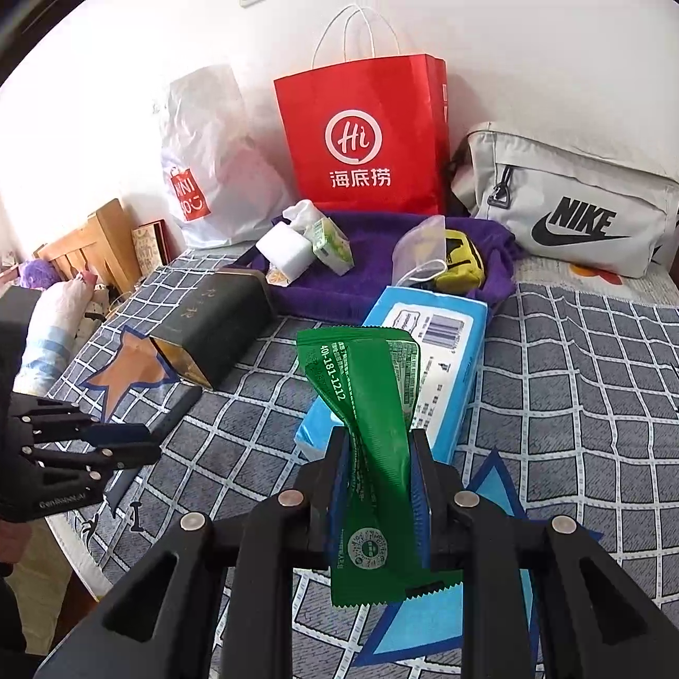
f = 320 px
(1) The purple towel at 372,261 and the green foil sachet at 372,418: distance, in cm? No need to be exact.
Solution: 32
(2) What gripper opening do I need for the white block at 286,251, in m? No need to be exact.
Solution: 0.05
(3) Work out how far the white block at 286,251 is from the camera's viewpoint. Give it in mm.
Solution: 366
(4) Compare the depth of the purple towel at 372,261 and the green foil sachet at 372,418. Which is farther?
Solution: purple towel
